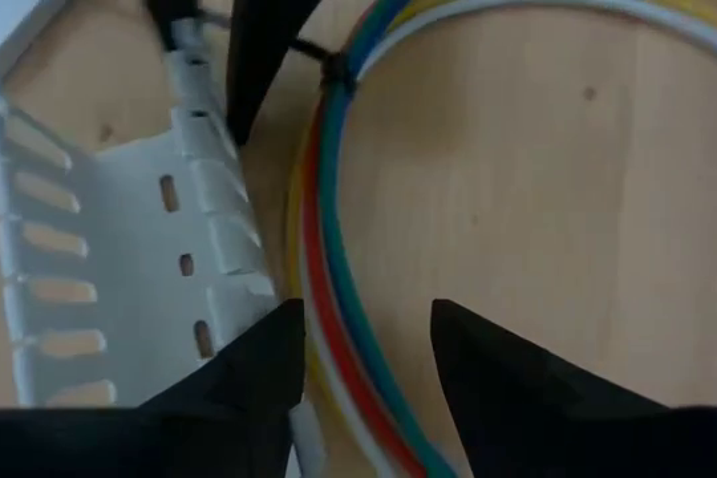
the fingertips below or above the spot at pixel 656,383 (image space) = above
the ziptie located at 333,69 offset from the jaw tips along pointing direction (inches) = 2.7
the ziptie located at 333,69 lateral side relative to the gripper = left
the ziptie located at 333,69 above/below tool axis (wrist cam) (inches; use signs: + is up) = 2.4
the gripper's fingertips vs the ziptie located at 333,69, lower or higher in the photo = lower
